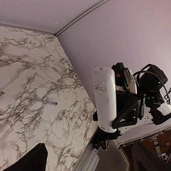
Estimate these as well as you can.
Question: What's the distance between the gripper's fingertips and the pale stick @ 48,102? (Unit: cm)
Answer: 42.8

